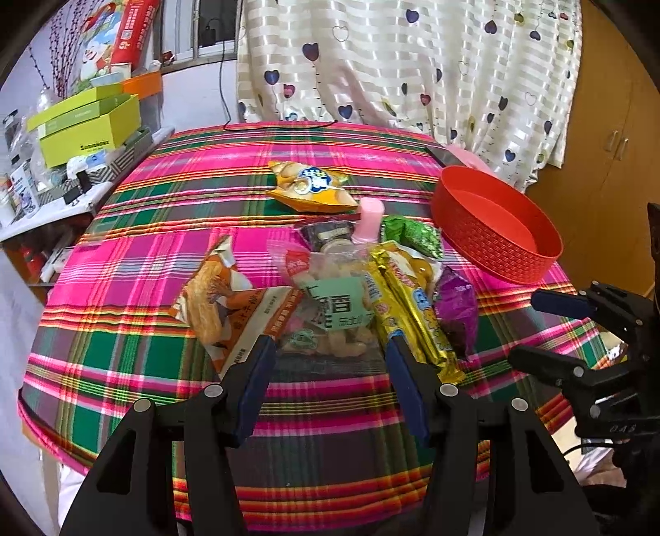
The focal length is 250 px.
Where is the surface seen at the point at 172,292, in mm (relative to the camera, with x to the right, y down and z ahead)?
(-146, 14, 205)

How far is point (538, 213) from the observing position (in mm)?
310

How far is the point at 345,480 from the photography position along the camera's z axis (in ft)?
0.409

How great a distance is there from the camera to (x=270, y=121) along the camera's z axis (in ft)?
2.063

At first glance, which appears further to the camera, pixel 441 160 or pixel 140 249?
pixel 441 160

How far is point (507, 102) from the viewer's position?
60.5cm

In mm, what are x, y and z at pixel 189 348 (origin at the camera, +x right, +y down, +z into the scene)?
(-109, 56, 174)

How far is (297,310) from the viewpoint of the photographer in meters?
0.163

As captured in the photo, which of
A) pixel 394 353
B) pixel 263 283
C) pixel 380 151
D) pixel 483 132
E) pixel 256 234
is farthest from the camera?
pixel 483 132

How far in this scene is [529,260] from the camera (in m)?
0.223

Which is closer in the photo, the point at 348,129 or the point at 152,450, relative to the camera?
the point at 152,450

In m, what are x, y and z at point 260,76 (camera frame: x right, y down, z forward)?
(-0.186, -0.546, 0.513)

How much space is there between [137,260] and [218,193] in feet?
0.482

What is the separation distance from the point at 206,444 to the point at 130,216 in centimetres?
36.2

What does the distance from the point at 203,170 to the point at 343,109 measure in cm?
49.6

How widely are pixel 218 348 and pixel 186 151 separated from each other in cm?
48.5

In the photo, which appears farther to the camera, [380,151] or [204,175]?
[380,151]

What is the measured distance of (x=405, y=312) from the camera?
187mm

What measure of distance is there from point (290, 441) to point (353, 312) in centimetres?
9.7

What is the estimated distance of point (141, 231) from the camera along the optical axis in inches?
10.07

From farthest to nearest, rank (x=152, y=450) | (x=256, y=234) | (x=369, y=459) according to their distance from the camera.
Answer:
(x=256, y=234)
(x=369, y=459)
(x=152, y=450)

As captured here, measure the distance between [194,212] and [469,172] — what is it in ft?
1.400

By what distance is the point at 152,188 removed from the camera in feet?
1.063
